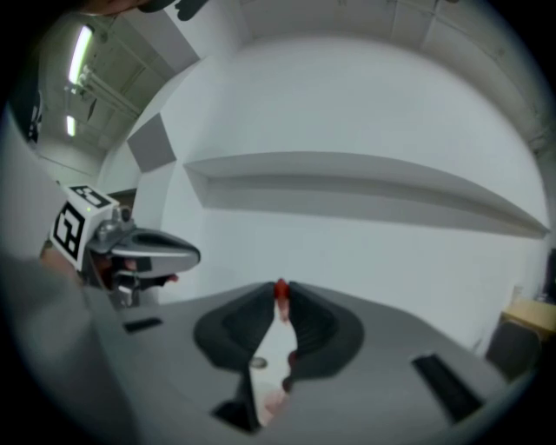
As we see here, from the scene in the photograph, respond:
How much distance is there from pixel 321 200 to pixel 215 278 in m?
0.550

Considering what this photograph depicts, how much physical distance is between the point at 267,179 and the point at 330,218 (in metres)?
0.292

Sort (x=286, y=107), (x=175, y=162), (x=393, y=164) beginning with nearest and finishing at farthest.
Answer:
(x=393, y=164)
(x=286, y=107)
(x=175, y=162)

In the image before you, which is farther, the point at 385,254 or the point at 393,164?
the point at 385,254

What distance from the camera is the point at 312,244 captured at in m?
0.448

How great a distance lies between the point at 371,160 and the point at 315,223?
268 millimetres

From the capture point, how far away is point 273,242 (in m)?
0.480

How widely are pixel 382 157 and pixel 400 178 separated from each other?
0.168 meters

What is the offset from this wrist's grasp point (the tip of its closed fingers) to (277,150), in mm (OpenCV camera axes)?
(-1, -246, 236)

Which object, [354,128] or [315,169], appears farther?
[315,169]

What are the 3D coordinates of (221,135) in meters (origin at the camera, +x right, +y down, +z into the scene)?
(-0.215, -0.305, 0.403)

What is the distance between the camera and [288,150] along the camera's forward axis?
335 mm

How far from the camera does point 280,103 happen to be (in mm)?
369

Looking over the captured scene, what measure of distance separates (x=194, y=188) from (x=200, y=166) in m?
0.113

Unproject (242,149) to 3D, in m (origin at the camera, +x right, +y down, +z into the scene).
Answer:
(-0.116, -0.215, 0.369)

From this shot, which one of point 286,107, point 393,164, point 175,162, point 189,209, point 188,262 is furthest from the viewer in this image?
point 189,209

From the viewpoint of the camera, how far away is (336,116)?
31.8cm

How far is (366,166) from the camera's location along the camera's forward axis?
1.117ft

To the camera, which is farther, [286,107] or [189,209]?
[189,209]

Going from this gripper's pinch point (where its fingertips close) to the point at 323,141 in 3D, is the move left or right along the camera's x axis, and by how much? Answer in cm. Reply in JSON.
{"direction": "right", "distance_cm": 12.5}

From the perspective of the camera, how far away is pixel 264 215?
1.649 ft

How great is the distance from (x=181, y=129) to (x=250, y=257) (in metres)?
0.603

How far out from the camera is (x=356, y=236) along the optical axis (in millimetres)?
416

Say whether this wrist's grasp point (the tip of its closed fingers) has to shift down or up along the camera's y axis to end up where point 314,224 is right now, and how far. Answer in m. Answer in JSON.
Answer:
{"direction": "up", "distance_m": 0.034}

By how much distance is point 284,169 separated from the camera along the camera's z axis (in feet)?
1.471

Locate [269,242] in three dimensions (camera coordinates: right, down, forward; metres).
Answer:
(-0.040, 0.085, 0.484)

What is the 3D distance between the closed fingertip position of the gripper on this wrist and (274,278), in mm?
392
